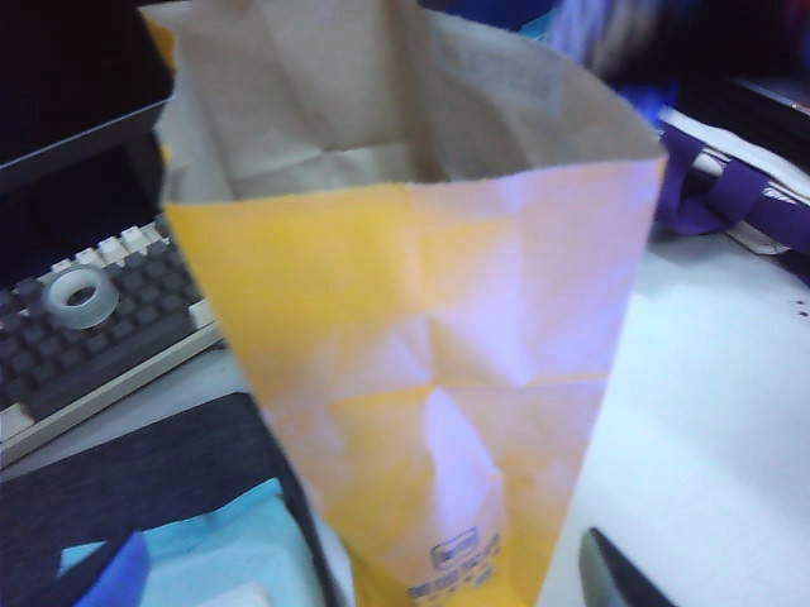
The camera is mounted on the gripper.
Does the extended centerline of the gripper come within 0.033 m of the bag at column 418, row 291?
yes

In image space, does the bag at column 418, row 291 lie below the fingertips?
no

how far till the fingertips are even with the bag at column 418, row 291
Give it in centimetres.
roughly 4.7 cm

